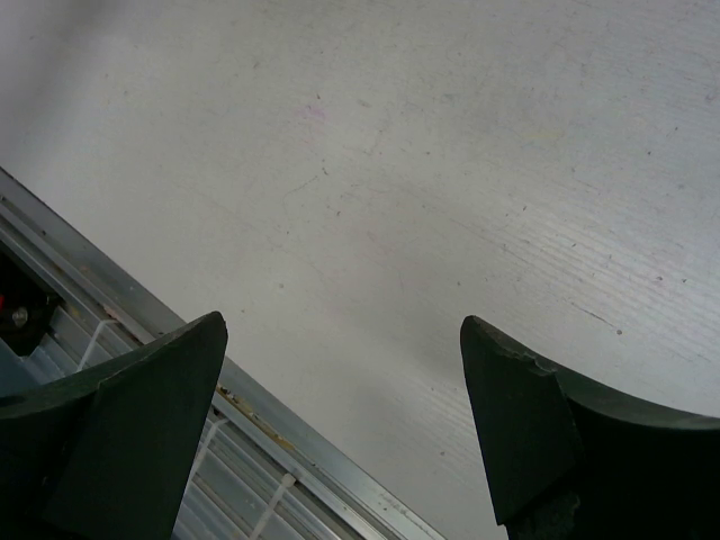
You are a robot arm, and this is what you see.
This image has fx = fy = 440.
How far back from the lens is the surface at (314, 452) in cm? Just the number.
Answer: 30.0
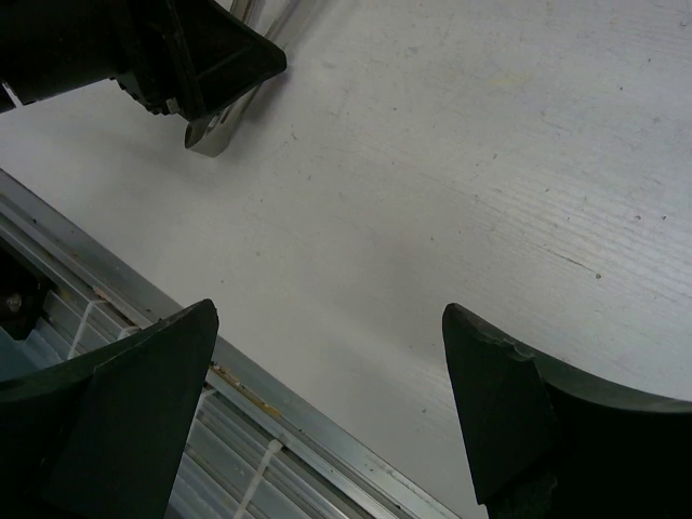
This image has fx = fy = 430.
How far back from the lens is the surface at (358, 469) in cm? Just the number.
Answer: 27.0
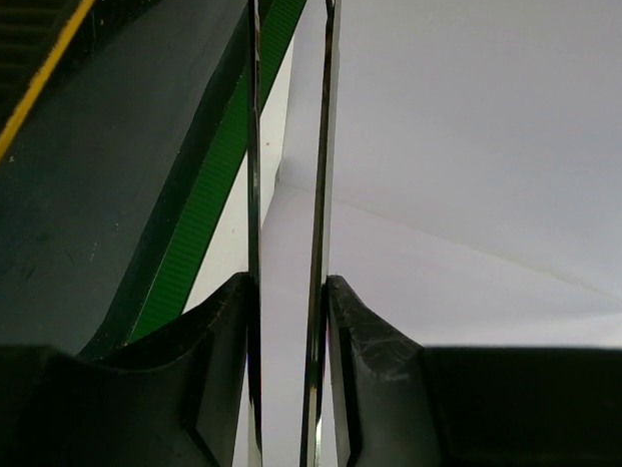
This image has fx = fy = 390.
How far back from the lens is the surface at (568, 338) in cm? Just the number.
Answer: 94.1
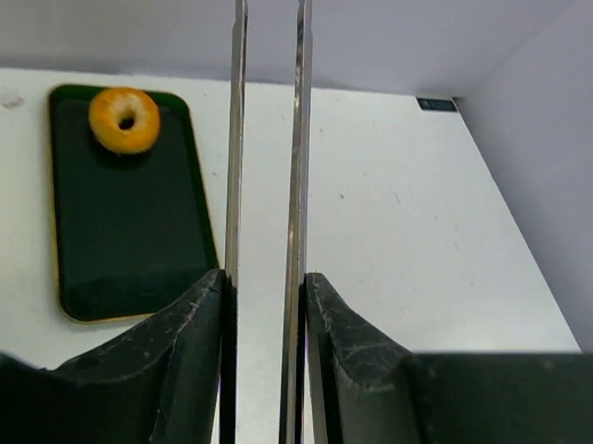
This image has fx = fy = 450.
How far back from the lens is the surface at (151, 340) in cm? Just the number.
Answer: 8.6
